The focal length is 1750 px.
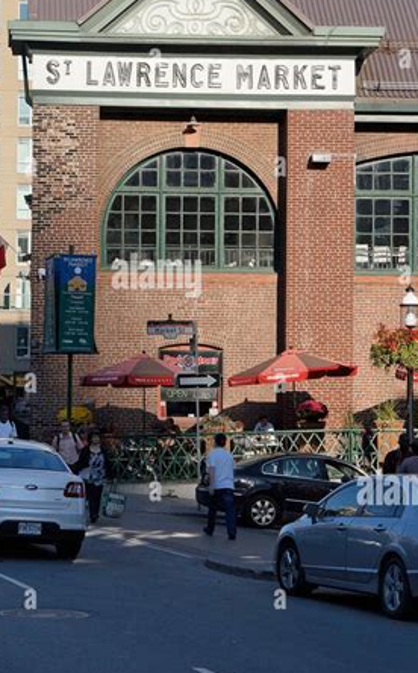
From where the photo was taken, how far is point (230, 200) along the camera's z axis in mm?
40654

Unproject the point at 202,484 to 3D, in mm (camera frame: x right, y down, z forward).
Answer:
(-115, 2478, 29356)

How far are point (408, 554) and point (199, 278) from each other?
23.4 meters

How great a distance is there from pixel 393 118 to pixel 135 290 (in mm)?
7166

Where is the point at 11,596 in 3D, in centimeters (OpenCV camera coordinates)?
(-199, 262, 1761)

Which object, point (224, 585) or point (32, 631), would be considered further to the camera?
point (224, 585)

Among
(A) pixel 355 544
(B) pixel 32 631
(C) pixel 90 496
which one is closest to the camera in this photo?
(B) pixel 32 631

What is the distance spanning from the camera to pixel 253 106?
39.8 meters

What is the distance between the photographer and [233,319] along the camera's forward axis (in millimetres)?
40409

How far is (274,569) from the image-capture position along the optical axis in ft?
67.5

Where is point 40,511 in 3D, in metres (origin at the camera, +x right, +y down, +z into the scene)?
(-2.13, 2.20, 21.99)

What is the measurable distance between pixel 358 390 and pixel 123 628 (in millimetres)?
25755

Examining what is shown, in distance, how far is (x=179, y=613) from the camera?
16.8 metres

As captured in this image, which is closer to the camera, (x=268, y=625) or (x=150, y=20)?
(x=268, y=625)

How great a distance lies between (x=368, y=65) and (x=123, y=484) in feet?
41.7

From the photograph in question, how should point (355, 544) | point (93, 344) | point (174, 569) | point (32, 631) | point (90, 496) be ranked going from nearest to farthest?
point (32, 631) < point (355, 544) < point (174, 569) < point (90, 496) < point (93, 344)

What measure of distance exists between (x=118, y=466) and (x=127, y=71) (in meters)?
9.44

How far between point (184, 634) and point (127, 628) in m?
0.55

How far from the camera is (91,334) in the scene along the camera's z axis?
35.1 metres

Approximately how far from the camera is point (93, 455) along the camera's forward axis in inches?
1131

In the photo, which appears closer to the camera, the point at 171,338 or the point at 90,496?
the point at 90,496

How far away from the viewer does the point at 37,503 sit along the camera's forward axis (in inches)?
865

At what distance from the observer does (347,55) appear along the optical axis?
132ft
